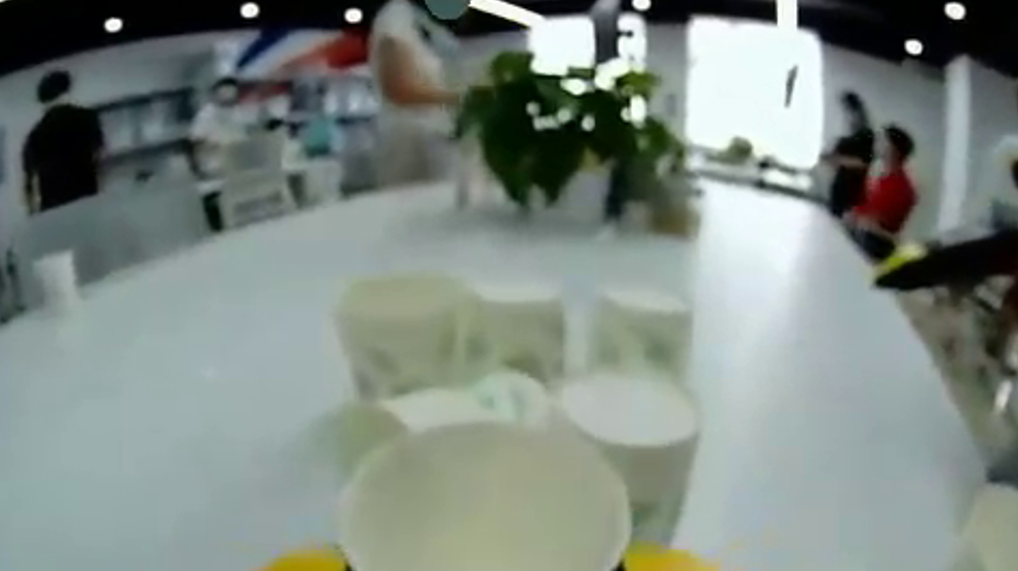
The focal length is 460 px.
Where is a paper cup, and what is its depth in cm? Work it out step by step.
Position in the image: (398, 323)
Edges: (340, 337), (462, 337)
Apparent size = 462 − 340 = 122 px
True size ≈ 6.9 cm
Distance = focal length × true size / apparent size = 460 × 6.9 / 122 = 26.0 cm
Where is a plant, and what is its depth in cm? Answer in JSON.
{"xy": [542, 127], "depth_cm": 66.0}
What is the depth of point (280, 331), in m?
0.42
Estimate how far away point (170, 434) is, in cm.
27.7
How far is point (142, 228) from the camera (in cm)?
77.7
